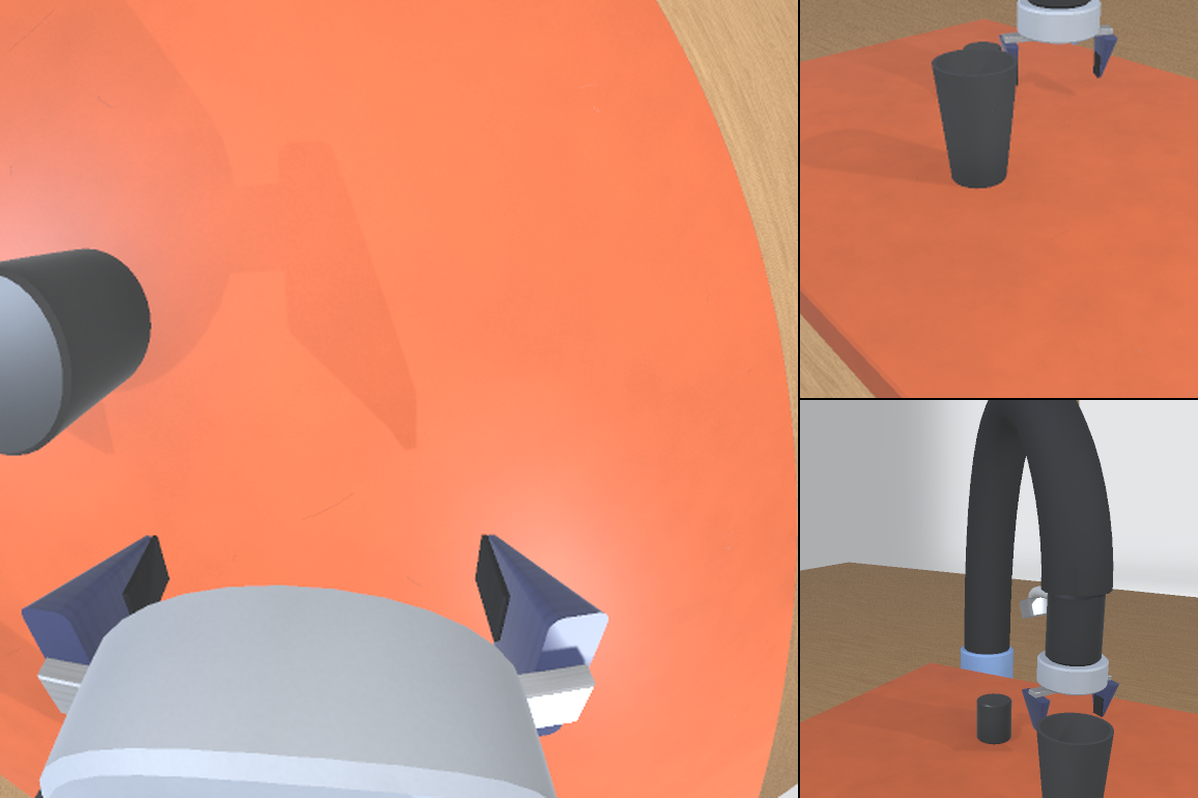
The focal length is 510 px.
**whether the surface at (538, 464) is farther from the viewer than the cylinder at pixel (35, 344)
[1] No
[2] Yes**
2

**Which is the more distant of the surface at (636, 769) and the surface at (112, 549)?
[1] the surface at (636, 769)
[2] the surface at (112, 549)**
1

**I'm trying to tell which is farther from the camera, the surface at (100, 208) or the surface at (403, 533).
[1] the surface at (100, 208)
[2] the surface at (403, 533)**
2

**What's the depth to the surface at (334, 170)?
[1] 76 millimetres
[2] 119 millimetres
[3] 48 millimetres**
2

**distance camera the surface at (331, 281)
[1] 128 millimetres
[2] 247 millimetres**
1

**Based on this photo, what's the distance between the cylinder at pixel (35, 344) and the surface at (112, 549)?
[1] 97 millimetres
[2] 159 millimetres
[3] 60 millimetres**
1

